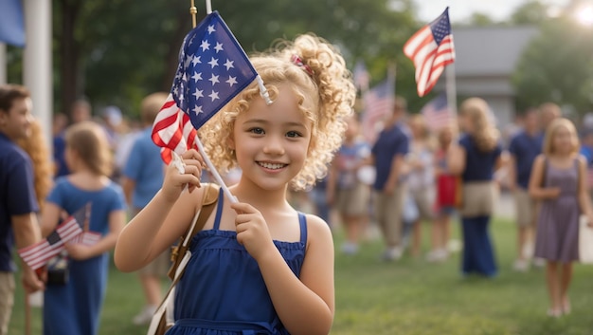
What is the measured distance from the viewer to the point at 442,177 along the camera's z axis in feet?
41.8

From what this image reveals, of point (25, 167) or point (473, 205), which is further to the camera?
point (473, 205)

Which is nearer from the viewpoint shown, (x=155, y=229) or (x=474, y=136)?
(x=155, y=229)

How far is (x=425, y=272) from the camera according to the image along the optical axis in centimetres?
1168

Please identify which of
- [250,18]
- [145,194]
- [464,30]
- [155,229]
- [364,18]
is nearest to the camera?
[155,229]

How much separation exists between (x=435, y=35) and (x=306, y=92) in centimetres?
122

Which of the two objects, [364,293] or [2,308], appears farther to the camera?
[364,293]

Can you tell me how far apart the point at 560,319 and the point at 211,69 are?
562 centimetres

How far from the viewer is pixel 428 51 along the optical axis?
430cm

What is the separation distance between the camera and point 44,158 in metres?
6.70

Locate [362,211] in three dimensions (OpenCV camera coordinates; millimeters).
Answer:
(1099, 728, 13898)

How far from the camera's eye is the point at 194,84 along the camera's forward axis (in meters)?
3.23

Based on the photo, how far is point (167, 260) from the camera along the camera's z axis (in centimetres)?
850

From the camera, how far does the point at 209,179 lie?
10219 millimetres

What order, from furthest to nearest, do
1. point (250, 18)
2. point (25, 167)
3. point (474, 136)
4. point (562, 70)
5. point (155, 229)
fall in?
point (562, 70), point (250, 18), point (474, 136), point (25, 167), point (155, 229)

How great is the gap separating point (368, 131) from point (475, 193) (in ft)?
18.8

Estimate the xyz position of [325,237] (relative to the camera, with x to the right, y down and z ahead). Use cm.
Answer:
(12, 29, 343)

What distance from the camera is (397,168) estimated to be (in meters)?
12.9

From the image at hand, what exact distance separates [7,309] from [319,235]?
9.50 ft

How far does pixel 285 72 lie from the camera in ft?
10.9

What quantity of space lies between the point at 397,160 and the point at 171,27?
1581cm

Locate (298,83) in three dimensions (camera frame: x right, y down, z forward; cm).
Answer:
(1, -34, 334)

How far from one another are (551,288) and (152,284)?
12.9ft
